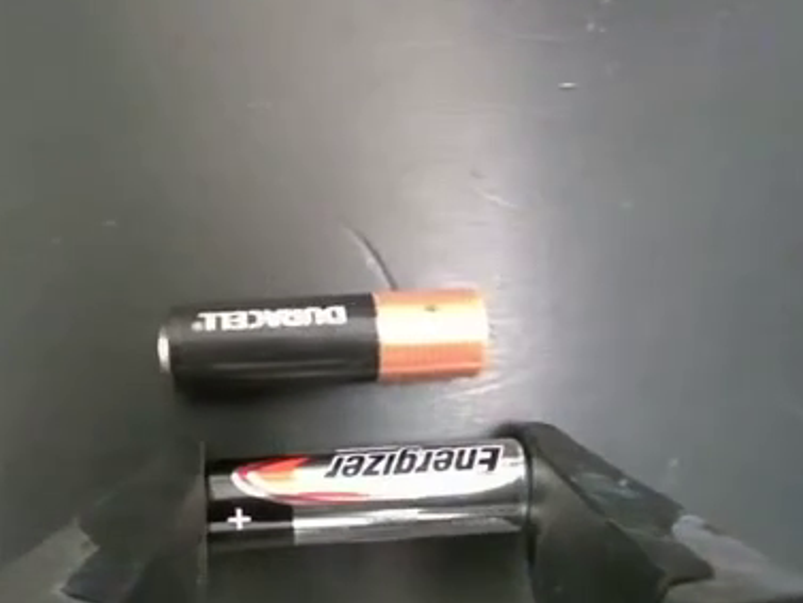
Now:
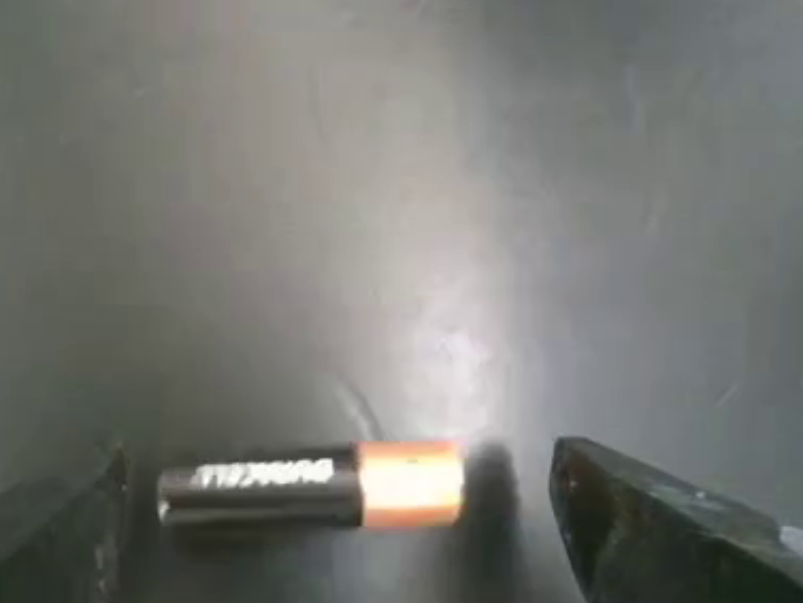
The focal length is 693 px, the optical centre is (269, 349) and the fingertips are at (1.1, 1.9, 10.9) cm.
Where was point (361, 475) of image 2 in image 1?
[376, 321]
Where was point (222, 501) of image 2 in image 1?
[228, 346]
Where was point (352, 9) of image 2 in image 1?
out of view
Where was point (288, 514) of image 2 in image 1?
[299, 360]
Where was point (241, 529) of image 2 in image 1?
[248, 374]
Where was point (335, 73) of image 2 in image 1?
out of view
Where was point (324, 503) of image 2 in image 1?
[338, 349]
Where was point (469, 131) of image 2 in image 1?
out of view
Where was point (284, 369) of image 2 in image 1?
[286, 221]
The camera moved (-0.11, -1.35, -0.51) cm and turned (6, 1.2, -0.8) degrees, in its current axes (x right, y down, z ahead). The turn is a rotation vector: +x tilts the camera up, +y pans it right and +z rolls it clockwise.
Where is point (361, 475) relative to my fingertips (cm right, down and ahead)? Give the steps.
Same point in image 1: (376, 321)
Lens distortion: small
With the camera's turn undone = (376, 321) rotated by (-6, -1.2, 0.8) degrees = (361, 395)
Shift in y = 395 - 475 = -80 px
Pixels from centre = 395 - 349 = 46 px
Depth = (focal length * move down - pixels from centre * move ahead) / shift = (693 * (-1.35) - 46 * (-0.51)) / (-80) = (-935.55 - (-23.46)) / (-80) = -912.09 / (-80) = 11.4 cm
Right of the camera = (x - centre x) * depth / focal length = (361 - 269) * 11.4 / 693 = 1.5 cm
Down from the camera = (y - centre y) * depth / focal length = (475 - 349) * 11.4 / 693 = 2.1 cm
Offset = (right, down, depth) - fingertips = (1.5, 2.1, 11.4) - (1.1, 1.9, 10.9) = (0.4, 0.2, 0.5) cm
If I closed now, would that point be between the fingertips? yes
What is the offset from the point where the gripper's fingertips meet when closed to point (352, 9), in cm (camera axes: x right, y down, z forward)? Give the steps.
Same point in image 1: out of view, so can't triangulate
Estimated depth ≈ 14.8 cm
Right of the camera = (x - centre x) * depth / focal length = (352 - 269) * 14.8 / 693 = 1.8 cm
Down from the camera = (y - centre y) * depth / focal length = (9 - 349) * 14.8 / 693 = -7.3 cm
Offset = (right, down, depth) - fingertips = (1.8, -7.3, 14.8) - (1.1, 1.9, 10.9) = (0.7, -9.2, 3.9) cm
If I closed now, would that point be between the fingertips? no
